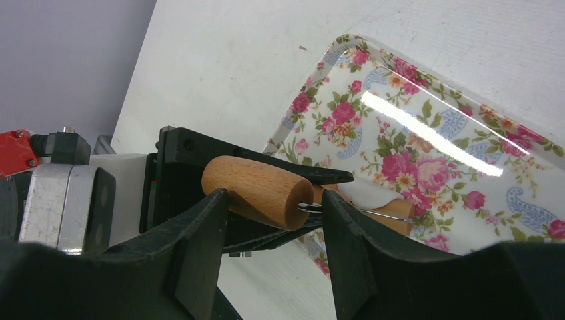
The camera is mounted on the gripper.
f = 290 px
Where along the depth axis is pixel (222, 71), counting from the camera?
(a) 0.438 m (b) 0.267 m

a

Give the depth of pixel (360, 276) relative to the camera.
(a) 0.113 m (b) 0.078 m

b

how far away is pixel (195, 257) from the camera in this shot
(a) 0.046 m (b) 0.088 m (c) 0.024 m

b

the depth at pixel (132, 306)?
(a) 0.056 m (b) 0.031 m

a

